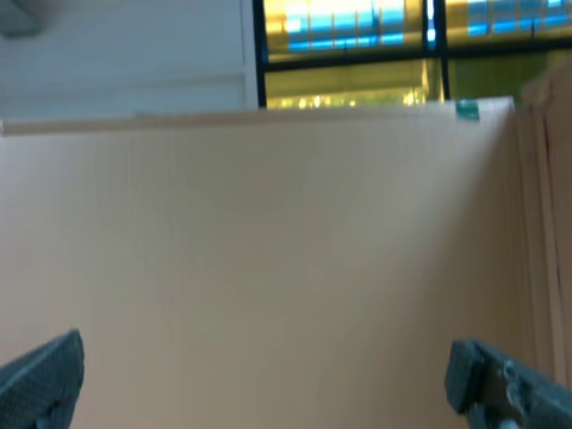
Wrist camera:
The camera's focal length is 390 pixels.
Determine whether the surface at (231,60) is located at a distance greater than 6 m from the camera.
No.
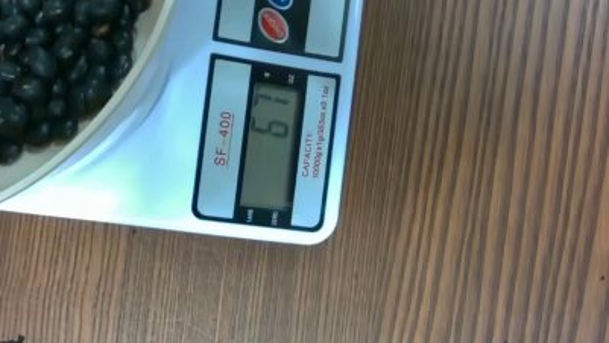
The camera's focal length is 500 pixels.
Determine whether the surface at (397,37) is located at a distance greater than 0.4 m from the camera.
No.
